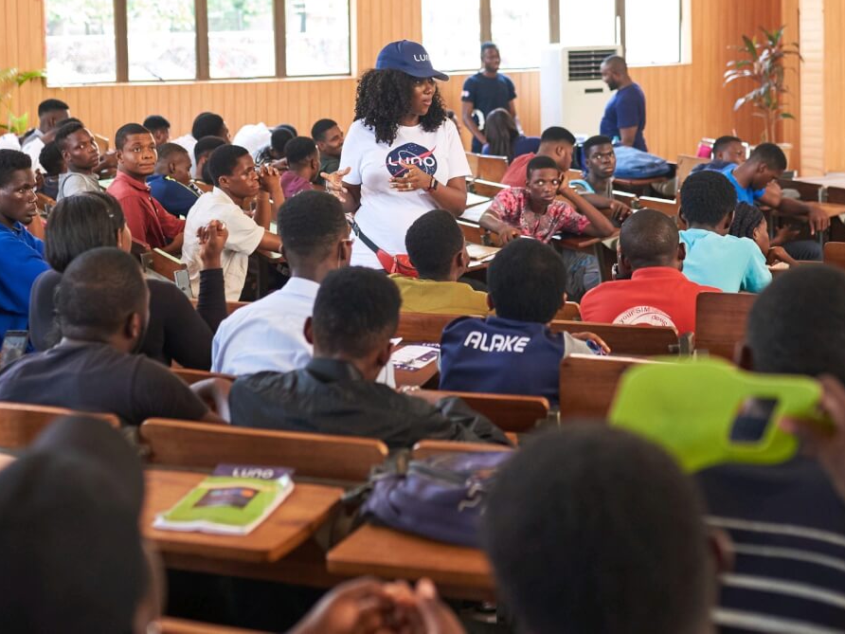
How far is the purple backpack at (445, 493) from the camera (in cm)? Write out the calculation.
Edge pixels: (362, 511), (511, 453)
Physical size ≈ 27.6 cm
Size in pixels = √((511 − 362)² + (511 − 453)²) = 160 px
Focal length ≈ 1430 px
Distance from the camera = focal length × physical size ÷ size in pixels = 1430 × 27.6 ÷ 160 = 246.7 cm
